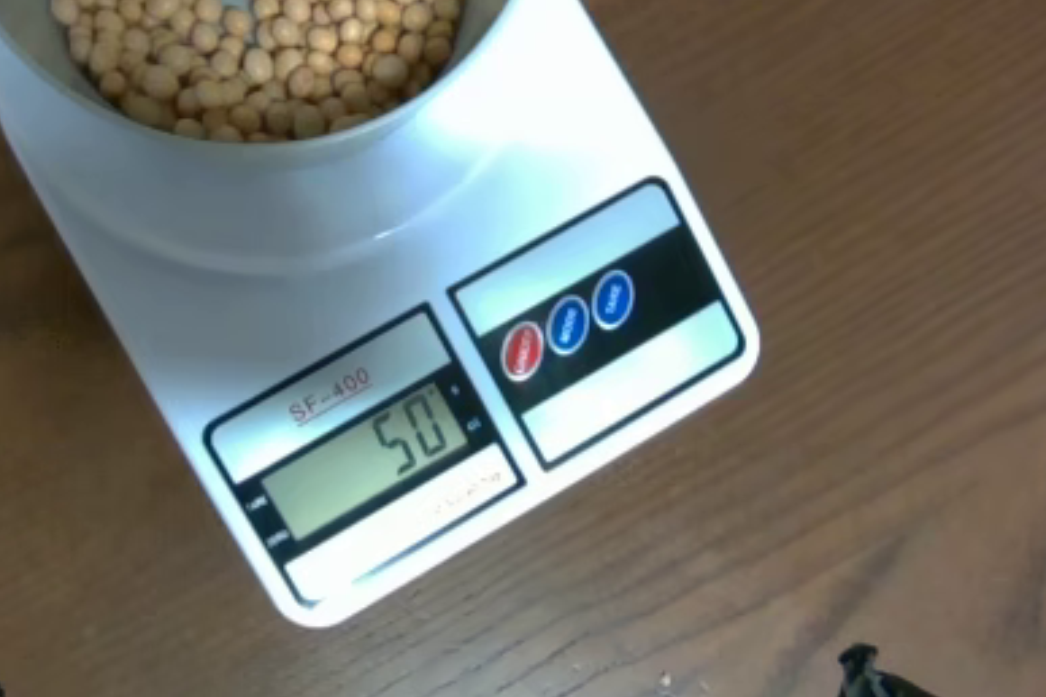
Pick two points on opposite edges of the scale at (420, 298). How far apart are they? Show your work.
Actual size ~ 15.1 cm
Opposite edges: (97, 301), (588, 21)
Size in the image = sqrt((588 - 97)**2 + (301 - 21)**2) = 565 px
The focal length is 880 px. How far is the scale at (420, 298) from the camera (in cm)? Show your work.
Depth = focal length * actual size / size in the image = 880 * 15.1 / 565 = 23.5 cm
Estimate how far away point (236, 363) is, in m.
0.224
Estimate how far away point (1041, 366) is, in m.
0.267
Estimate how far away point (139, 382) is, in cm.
24.3
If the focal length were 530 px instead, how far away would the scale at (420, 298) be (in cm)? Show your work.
Depth = focal length * actual size / size in the image = 530 * 15.1 / 565 = 14.2 cm
